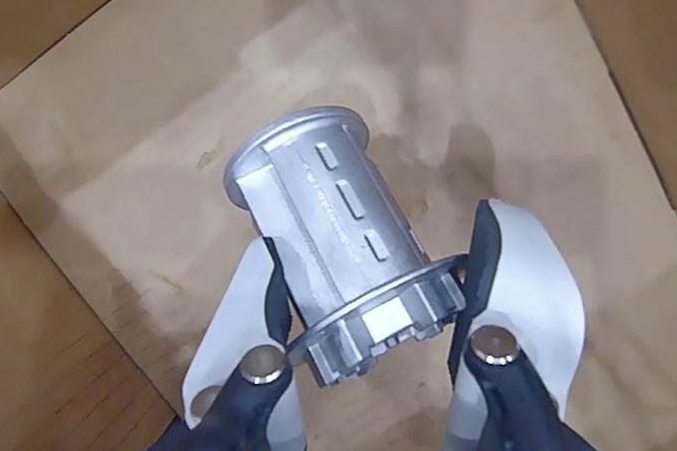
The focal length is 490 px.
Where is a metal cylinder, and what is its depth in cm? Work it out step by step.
Location: (334, 211)
Edge pixels: (277, 121), (395, 345)
Size in pixels = sqrt((395 - 277)^2 + (345 - 121)^2) = 253 px
Real size ≈ 5.9 cm
Distance = focal length * real size / size in pixels = 490 * 5.9 / 253 = 11.4 cm
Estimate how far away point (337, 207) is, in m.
0.113
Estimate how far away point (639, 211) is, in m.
0.194
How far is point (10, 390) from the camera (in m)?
0.151
